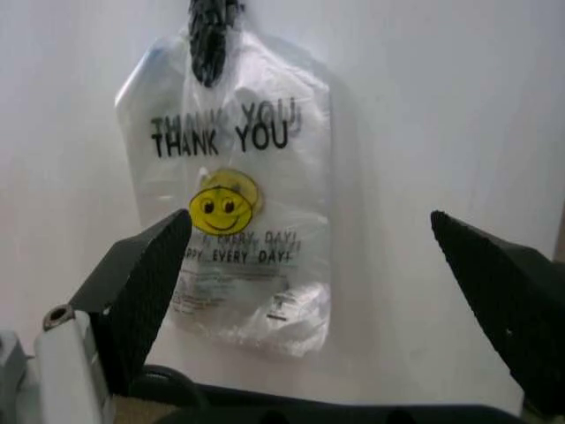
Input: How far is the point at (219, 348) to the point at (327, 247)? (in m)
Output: 0.302 m
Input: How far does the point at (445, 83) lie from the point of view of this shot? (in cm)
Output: 40.1 cm
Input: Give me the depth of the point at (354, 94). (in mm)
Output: 425 mm
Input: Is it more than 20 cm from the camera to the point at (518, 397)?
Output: yep
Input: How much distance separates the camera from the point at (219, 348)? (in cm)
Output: 57.9 cm
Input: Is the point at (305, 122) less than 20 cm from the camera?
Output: nope
